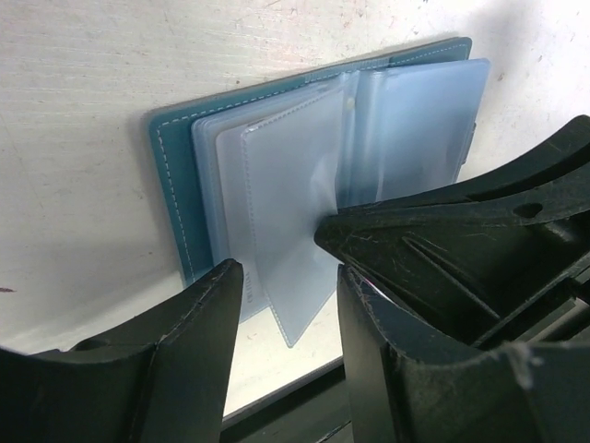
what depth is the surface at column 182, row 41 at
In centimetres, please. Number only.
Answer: 11
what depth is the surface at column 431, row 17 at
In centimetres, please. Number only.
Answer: 17
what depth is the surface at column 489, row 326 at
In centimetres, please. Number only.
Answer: 15
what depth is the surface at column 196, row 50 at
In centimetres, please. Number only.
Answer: 12
